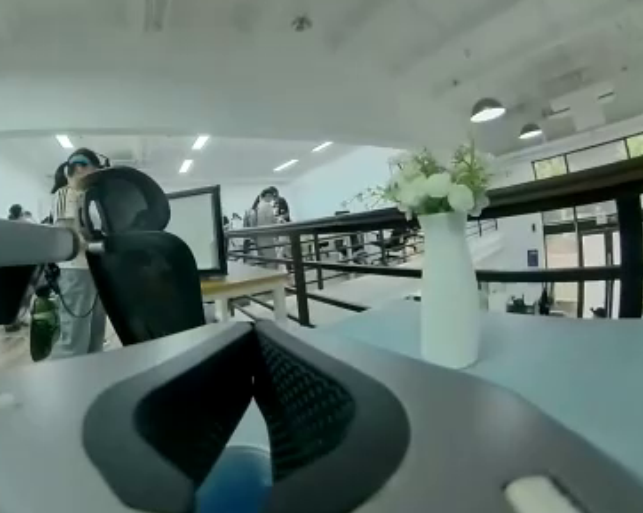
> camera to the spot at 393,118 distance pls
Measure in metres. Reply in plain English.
The spot at 393,118 sits about 4.46 metres away.
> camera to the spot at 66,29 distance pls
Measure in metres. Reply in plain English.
The spot at 66,29 sits about 1.37 metres away.
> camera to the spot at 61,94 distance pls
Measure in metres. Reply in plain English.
The spot at 61,94 sits about 1.58 metres away.
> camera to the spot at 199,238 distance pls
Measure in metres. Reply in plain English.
The spot at 199,238 sits about 1.25 metres away.
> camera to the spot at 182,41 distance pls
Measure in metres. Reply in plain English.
The spot at 182,41 sits about 2.20 metres away.
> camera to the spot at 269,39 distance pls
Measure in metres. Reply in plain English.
The spot at 269,39 sits about 2.82 metres away.
